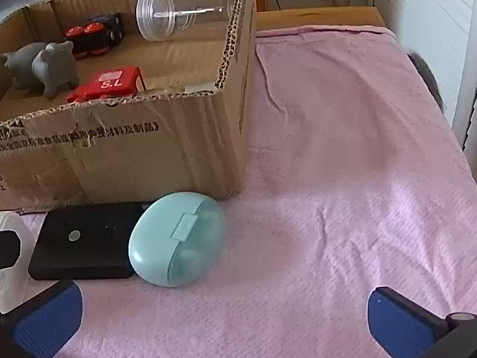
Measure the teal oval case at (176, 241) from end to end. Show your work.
Real size ≈ 5.6 cm
Edge pixels: (152, 284), (202, 195)
Size in the image = √((202 - 152)² + (284 - 195)²) = 102 px
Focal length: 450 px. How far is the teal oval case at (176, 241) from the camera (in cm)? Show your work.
Depth = focal length × real size / size in the image = 450 × 5.6 / 102 = 24.7 cm
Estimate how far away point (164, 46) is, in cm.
40.2
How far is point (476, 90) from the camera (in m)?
0.561
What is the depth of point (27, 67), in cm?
35.2
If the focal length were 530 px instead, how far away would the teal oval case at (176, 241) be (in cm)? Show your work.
Depth = focal length × real size / size in the image = 530 × 5.6 / 102 = 29.1 cm
